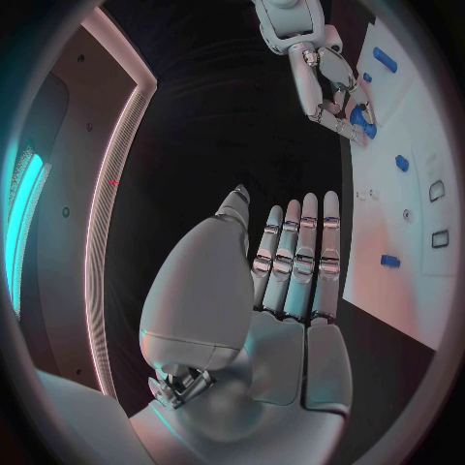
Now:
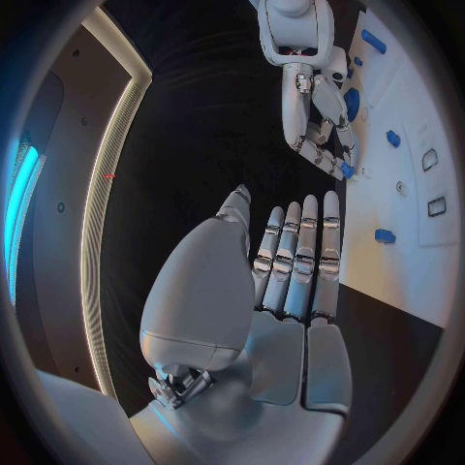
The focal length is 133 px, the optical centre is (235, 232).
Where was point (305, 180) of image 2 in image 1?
[311, 191]
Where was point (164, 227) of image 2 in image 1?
[169, 236]
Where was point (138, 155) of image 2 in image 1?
[143, 162]
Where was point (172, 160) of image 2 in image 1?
[178, 169]
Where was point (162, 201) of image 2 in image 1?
[167, 210]
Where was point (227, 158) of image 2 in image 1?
[232, 168]
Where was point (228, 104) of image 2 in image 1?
[233, 113]
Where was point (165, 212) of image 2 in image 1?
[170, 221]
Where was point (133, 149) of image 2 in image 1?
[138, 156]
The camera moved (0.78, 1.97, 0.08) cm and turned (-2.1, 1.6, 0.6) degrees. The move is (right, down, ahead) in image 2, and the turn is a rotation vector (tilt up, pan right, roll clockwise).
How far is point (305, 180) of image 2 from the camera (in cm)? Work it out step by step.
Same point in image 1: (311, 191)
Lens distortion: too large to triangulate
Depth: about 56.6 cm
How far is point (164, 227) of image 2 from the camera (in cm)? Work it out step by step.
Same point in image 1: (169, 236)
Lens distortion: too large to triangulate
Depth: about 71.7 cm
